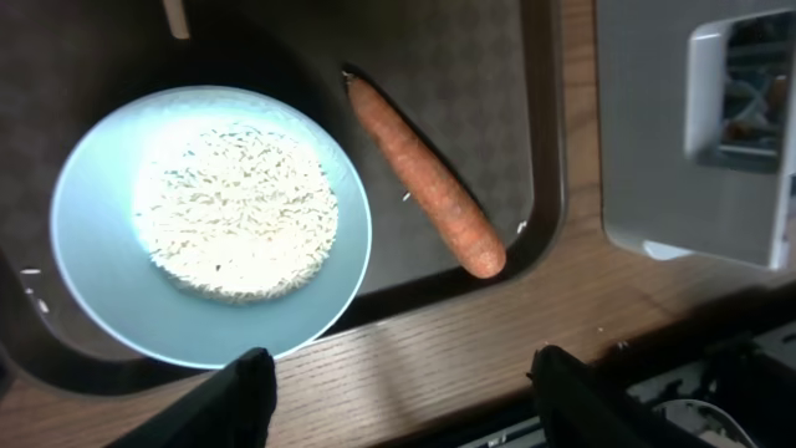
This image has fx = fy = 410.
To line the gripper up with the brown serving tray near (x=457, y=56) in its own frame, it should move 3.0 centimetres right and 5.8 centimetres up.
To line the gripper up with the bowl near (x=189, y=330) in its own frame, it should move 9.7 centimetres left and 5.3 centimetres down.
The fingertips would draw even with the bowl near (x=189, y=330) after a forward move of 7.4 centimetres.
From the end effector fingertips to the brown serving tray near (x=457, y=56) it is 17.2 centimetres.
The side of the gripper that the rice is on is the left.
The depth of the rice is 18.9 centimetres.
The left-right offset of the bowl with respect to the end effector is 9.7 centimetres left.
